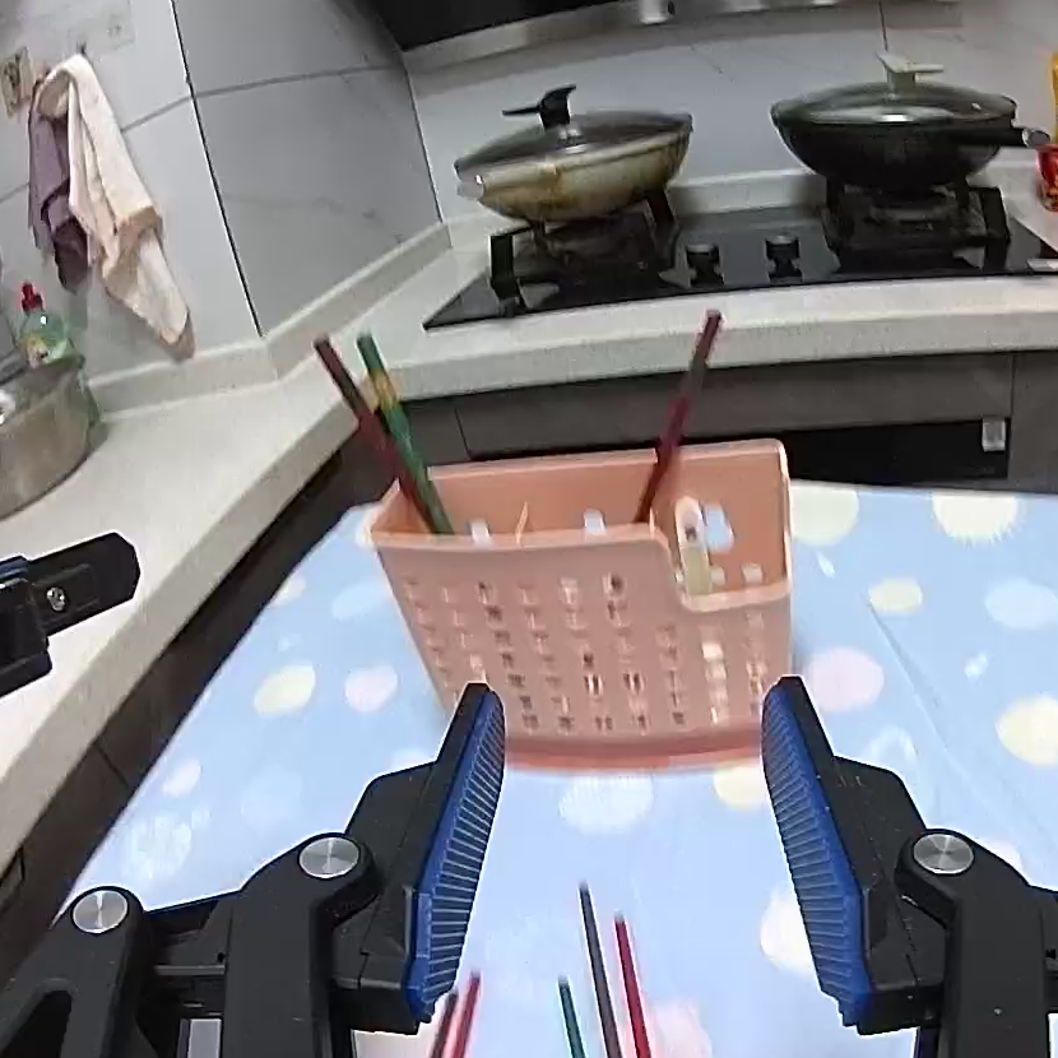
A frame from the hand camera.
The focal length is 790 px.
the dark red chopstick located at <630, 985> depth value	286 mm
the pink holder located at <552, 601> physical width	177 mm
camera-to-maroon chopstick located at <680, 405> distance	349 mm
